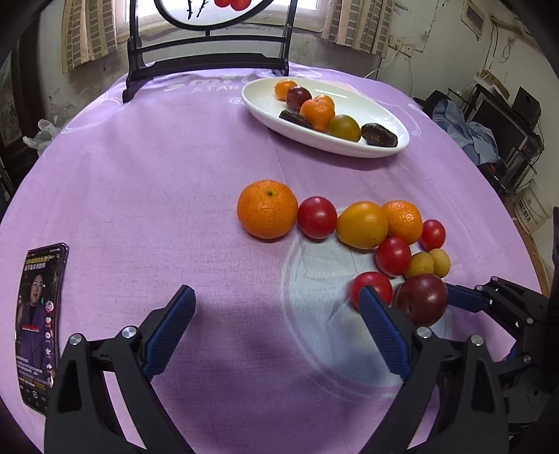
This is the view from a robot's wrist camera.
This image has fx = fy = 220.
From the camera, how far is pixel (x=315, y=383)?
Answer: 10.3 cm
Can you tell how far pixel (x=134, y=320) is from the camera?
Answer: 11.0 cm
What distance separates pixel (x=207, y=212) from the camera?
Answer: 16.6 cm
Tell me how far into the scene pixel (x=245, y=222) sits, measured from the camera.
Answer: 14.6 cm
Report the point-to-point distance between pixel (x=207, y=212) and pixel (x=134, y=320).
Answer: 10.0 cm
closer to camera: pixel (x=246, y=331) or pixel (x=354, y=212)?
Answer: Pixel (x=246, y=331)
